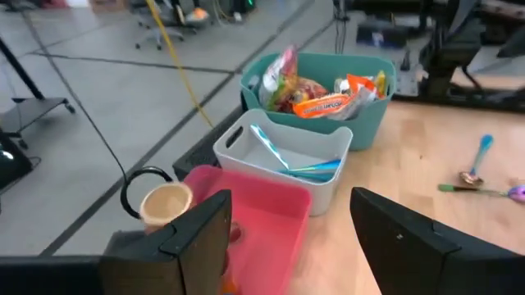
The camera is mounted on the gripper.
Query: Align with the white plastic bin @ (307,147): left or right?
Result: right
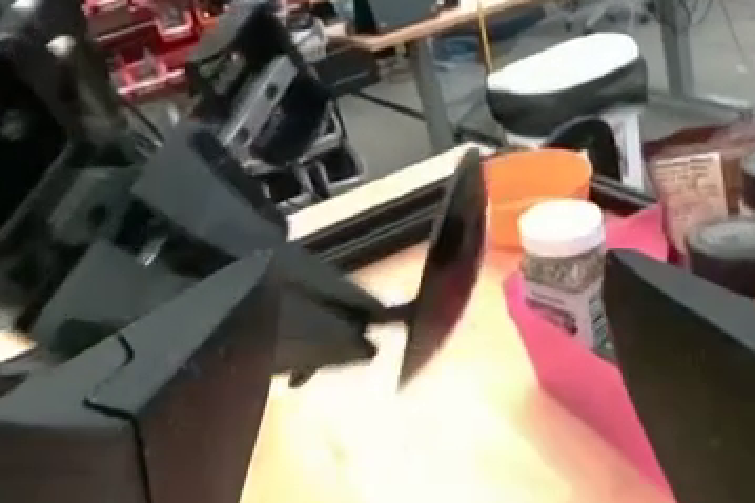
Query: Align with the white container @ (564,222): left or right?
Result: right
